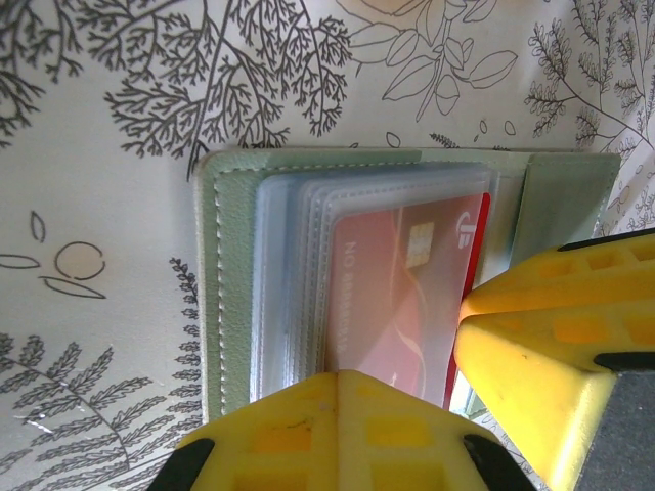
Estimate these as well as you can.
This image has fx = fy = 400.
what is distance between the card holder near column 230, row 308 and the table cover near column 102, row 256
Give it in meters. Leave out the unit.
0.028
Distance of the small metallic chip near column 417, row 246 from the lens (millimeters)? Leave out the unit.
97
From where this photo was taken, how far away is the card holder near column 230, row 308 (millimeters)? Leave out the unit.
87
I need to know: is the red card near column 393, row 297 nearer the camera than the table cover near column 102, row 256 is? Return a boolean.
false
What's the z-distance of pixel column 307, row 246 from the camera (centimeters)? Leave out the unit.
8.1
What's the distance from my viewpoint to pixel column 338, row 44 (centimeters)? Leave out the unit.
8.3
